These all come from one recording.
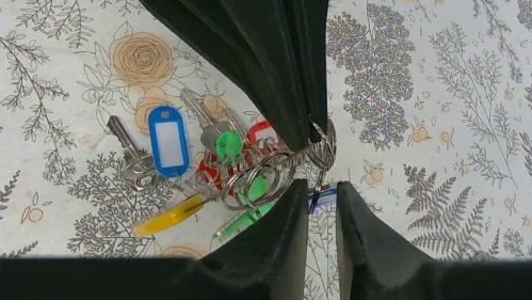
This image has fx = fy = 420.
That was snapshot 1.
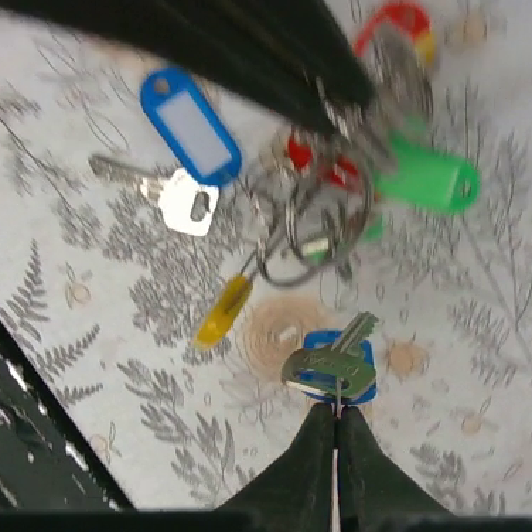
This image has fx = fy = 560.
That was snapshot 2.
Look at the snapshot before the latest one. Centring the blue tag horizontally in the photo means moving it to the right.
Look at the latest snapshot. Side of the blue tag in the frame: left.
